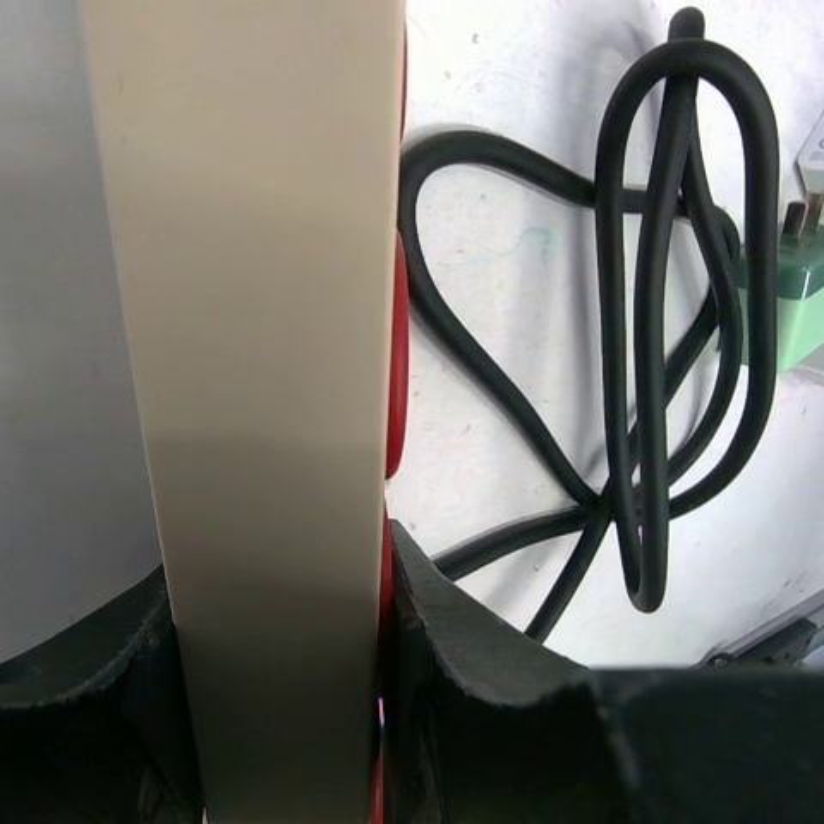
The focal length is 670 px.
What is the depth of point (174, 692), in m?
0.093
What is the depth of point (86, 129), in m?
0.106
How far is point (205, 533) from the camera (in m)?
0.085
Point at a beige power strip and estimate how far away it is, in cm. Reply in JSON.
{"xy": [248, 112], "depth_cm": 6.3}
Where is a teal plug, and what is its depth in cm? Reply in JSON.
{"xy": [816, 253], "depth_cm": 22.8}
